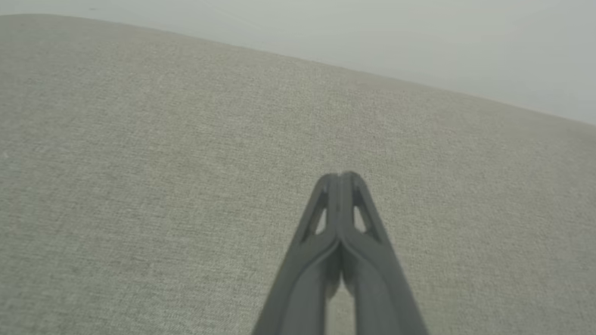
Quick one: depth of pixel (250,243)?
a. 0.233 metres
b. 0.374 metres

a

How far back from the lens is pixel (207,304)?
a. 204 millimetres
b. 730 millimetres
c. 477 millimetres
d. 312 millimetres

a

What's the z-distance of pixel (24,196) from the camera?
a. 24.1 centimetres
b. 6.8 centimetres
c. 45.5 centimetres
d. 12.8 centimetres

a

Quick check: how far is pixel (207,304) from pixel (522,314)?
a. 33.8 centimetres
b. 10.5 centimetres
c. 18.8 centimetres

c

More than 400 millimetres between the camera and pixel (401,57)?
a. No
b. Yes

b

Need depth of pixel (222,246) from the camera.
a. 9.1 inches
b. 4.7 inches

a

